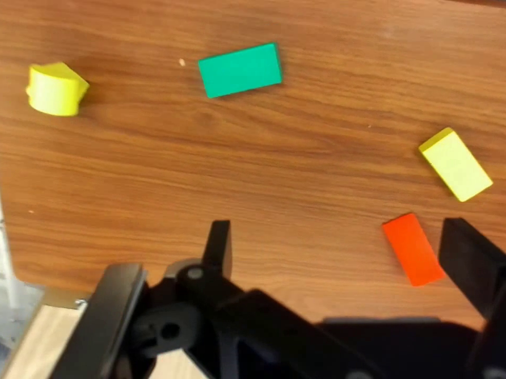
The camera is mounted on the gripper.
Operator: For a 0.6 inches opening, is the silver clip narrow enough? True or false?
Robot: No silver clip visible
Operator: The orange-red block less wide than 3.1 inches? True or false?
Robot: True
